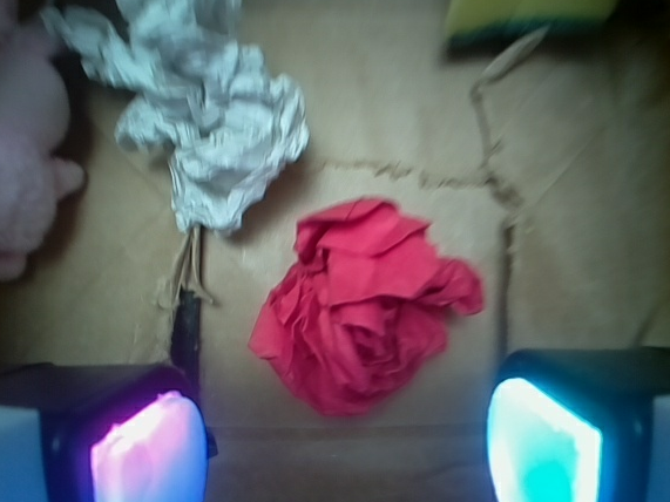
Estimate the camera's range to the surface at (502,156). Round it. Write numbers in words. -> Fourteen centimetres.
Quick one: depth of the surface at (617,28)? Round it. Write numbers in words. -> Fourteen centimetres.
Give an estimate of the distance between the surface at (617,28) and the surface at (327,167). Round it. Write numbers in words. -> Twelve centimetres.
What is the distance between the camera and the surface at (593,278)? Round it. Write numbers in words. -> Fourteen centimetres.
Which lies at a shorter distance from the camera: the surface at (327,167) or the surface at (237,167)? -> The surface at (237,167).
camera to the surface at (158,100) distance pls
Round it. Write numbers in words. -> Ten centimetres.
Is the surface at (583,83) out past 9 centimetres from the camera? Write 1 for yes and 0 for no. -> 1
